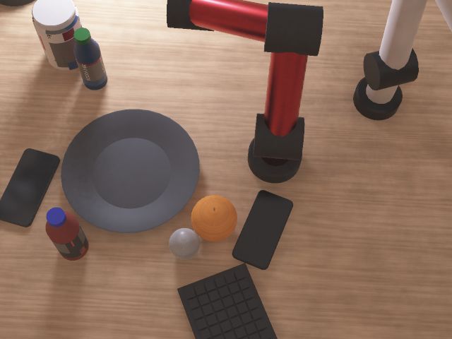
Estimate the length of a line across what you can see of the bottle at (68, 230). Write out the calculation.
True size ≈ 5.0 cm
Edge pixels: (53, 241), (79, 224)
Size in the image = √((79 − 53)² + (241 − 224)²) = 31 px
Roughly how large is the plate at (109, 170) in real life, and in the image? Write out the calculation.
True size ≈ 26.2 cm
Edge pixels: (61, 170), (199, 170)
Size in the image = 199 − 61 = 138 px
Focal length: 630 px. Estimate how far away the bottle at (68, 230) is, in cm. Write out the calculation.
Distance from the camera = focal length × true size ÷ size in the image = 630 × 5.0 ÷ 31 = 101.6 cm
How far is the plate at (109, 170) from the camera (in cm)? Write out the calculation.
Distance from the camera = focal length × true size ÷ size in the image = 630 × 26.2 ÷ 138 = 119.6 cm
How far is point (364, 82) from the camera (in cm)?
128.1
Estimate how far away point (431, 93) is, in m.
1.31
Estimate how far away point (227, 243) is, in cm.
116.1
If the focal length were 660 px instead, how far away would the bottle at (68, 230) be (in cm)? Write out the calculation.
Distance from the camera = focal length × true size ÷ size in the image = 660 × 5.0 ÷ 31 = 106.5 cm
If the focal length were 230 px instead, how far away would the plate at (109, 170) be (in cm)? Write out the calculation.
Distance from the camera = focal length × true size ÷ size in the image = 230 × 26.2 ÷ 138 = 43.7 cm
